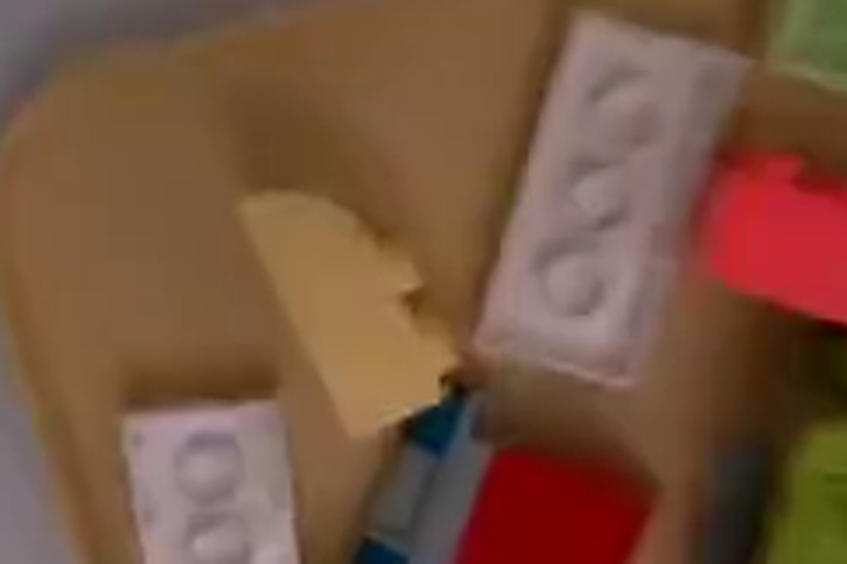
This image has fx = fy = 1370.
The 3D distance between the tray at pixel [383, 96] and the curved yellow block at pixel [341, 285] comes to 5cm.
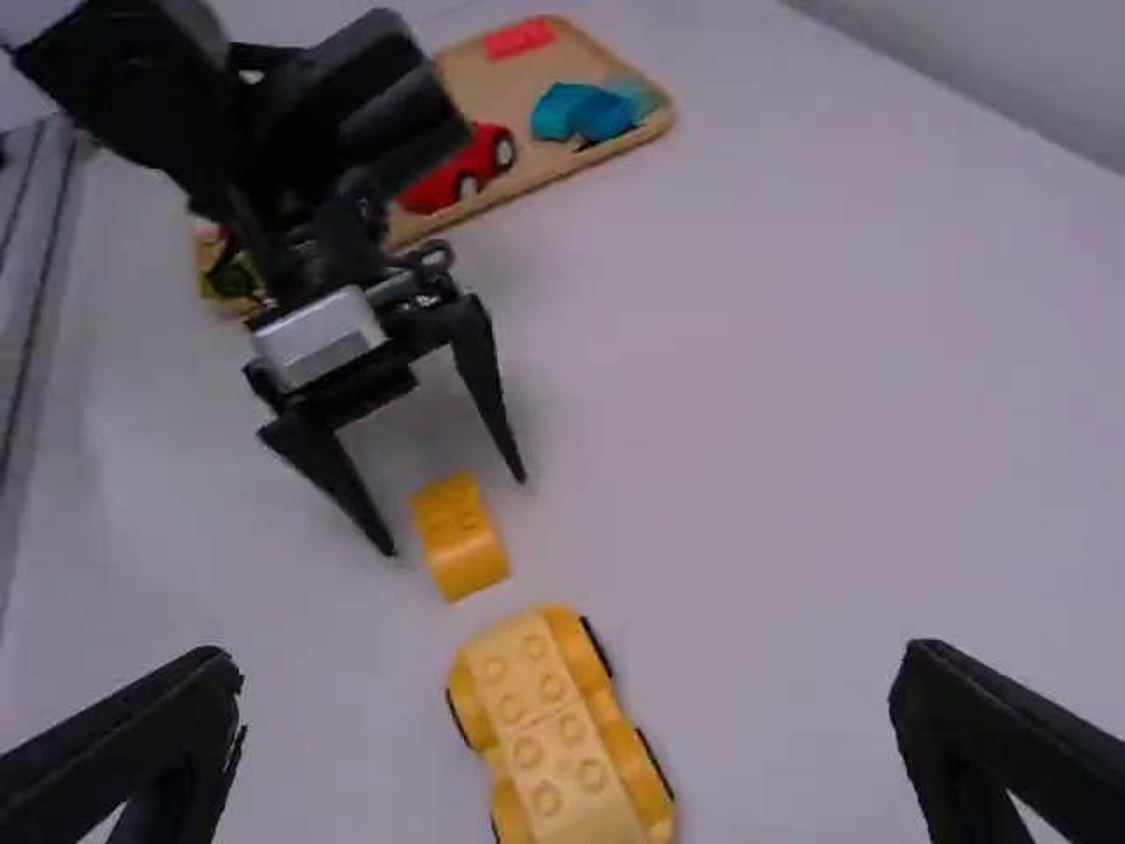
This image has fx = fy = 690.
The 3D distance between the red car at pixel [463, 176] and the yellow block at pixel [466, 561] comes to 30cm.
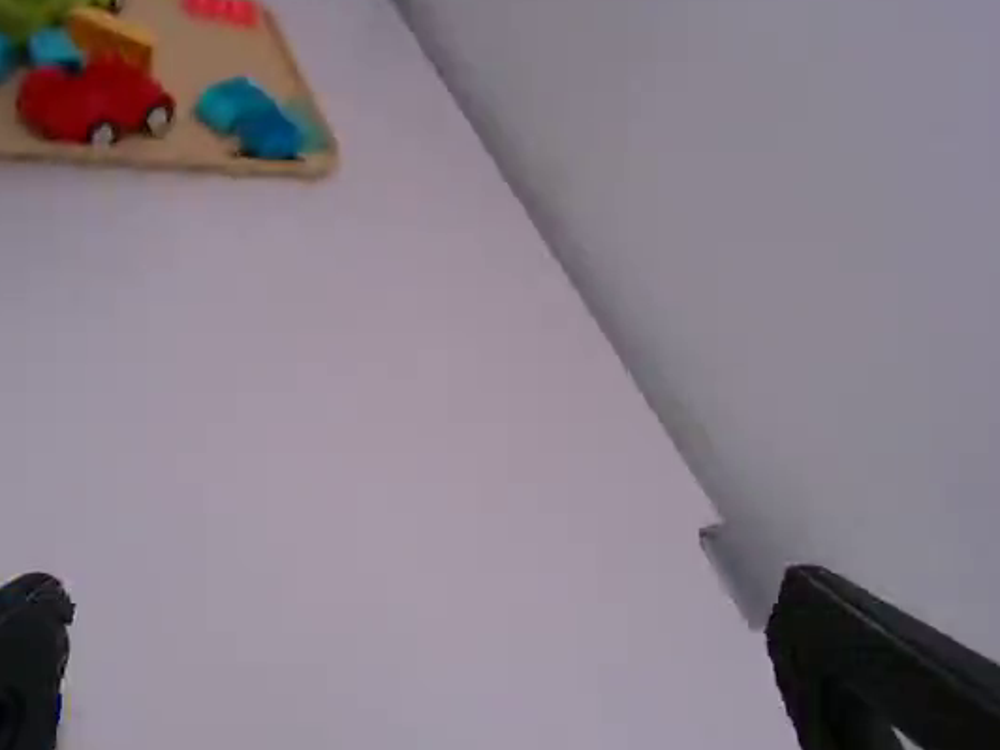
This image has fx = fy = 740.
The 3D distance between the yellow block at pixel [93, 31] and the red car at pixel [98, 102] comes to 10cm.
